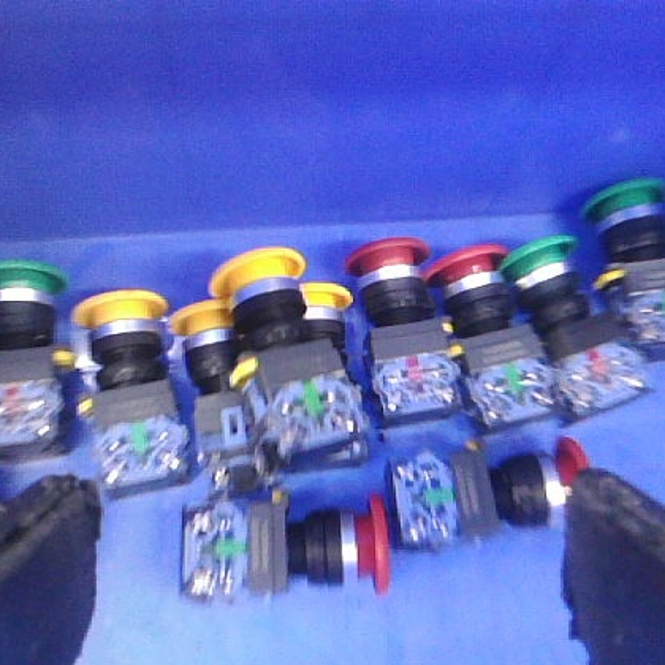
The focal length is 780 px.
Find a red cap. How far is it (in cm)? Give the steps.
Location: (385, 252)
Edge pixels: (346, 262), (428, 246)
Apparent size = sqrt((428 - 346)^2 + (262 - 246)^2) = 84 px
Actual size: about 3.5 cm
Distance from the camera = focal length * actual size / apparent size = 780 * 3.5 / 84 = 32.5 cm
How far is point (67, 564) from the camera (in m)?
0.102
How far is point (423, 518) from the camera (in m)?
0.298
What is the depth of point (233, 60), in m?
0.263
